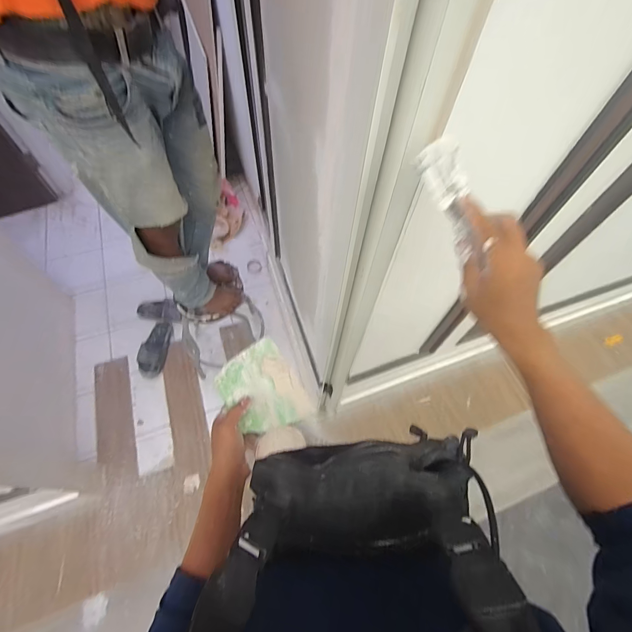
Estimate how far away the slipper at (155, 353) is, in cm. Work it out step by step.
Opposite edges: (163, 322), (145, 377)
Physical span across the line of sight: about 28.9 cm
Apparent span = sqrt((163 - 145)^2 + (377 - 322)^2) = 58 px
Focal length: about 330 px
Distance from the camera = focal length * physical span / apparent span = 330 * 28.9 / 58 = 164.4 cm
